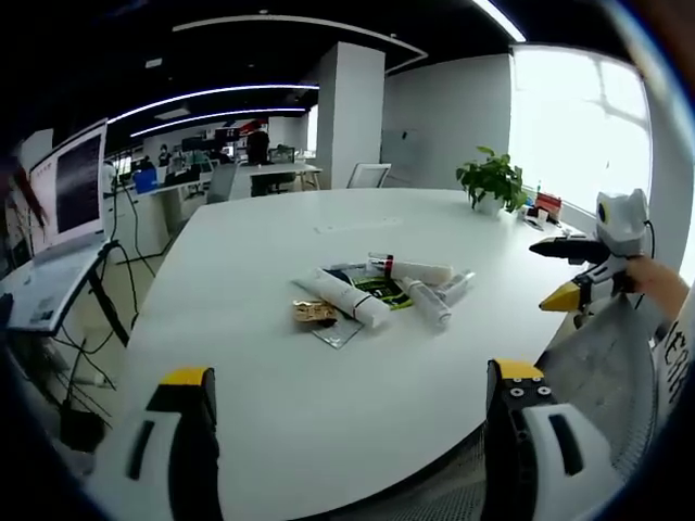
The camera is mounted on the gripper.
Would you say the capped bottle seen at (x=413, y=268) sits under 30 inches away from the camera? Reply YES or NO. YES
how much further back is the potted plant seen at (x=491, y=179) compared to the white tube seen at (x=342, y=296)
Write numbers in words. twenty-one inches
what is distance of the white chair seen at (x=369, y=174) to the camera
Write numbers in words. fifty-six inches
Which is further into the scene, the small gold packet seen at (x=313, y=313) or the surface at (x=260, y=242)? the surface at (x=260, y=242)
